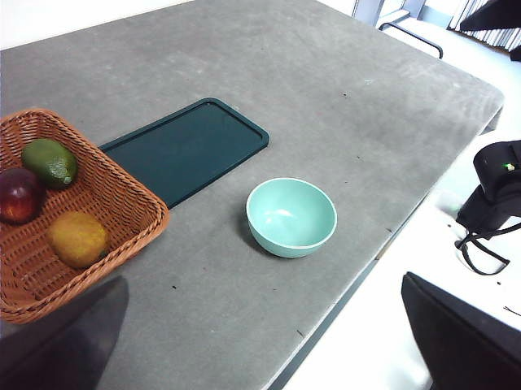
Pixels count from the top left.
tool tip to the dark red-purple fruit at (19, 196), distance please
approx. 423 mm
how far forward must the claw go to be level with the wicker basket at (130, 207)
approx. 329 mm
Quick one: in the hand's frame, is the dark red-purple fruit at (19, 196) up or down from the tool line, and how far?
81 mm down
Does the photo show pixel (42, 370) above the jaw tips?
no
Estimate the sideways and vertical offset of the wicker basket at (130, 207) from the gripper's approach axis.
173 mm left, 108 mm down
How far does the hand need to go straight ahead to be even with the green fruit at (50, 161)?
approx. 351 mm
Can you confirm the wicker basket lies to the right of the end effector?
no
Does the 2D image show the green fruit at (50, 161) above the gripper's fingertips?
yes
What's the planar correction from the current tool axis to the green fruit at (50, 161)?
276 mm left, 53 mm down
